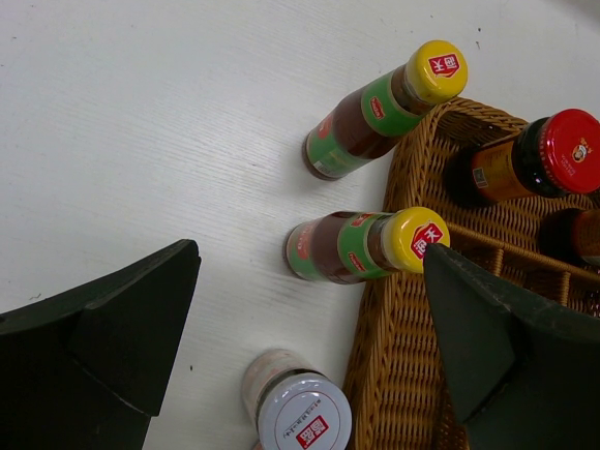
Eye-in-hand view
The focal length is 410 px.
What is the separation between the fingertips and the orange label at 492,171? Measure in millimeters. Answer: 263 millimeters
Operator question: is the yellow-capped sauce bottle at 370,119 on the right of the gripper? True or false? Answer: true
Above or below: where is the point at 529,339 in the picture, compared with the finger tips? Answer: below
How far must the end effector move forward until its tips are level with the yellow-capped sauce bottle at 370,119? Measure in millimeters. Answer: 131 millimeters
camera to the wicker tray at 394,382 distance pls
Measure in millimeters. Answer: 378 millimeters
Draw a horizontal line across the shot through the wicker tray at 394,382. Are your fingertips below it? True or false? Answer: false
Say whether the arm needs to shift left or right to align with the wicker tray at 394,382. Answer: right
